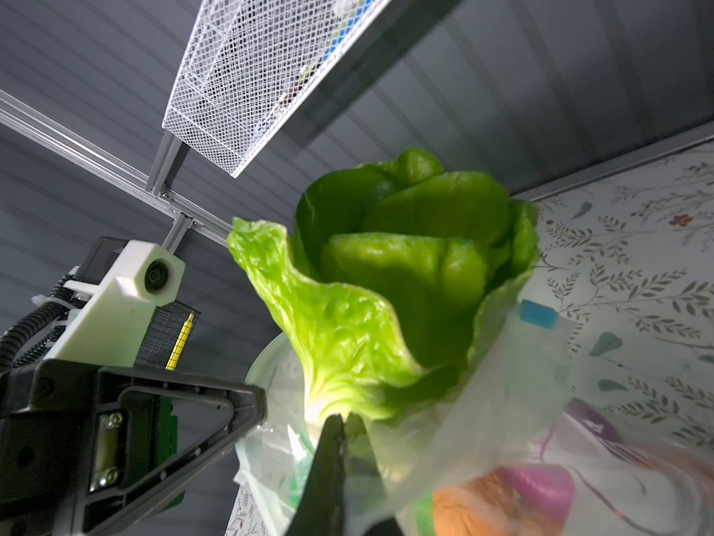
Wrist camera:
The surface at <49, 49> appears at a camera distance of 46.1 cm.
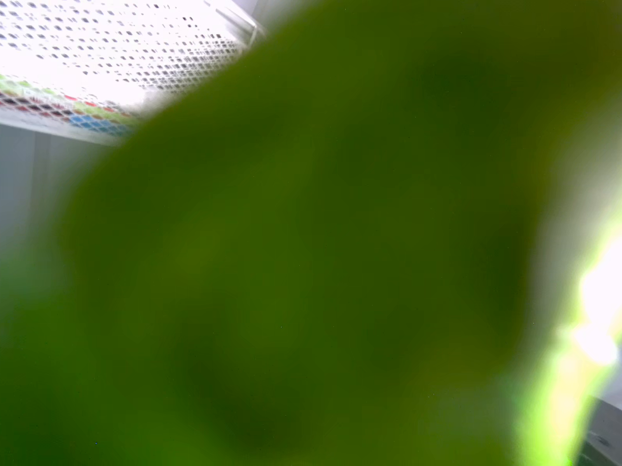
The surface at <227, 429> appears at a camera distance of 7.3 cm.
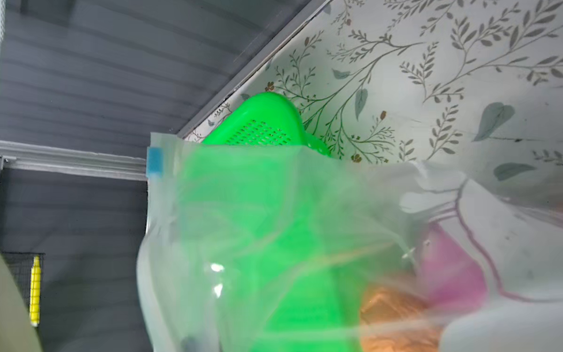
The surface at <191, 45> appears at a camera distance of 49.0 cm.
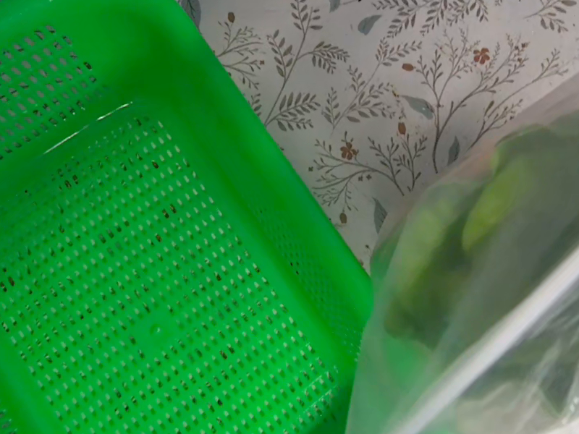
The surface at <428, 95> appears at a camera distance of 39.4 cm.
